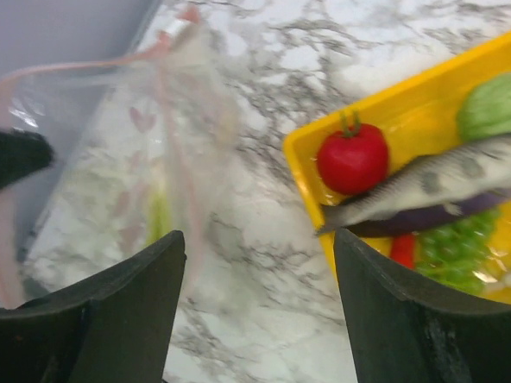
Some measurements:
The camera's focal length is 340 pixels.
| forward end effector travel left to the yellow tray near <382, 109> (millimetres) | 228 |
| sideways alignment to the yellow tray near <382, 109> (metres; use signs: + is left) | -0.129 |
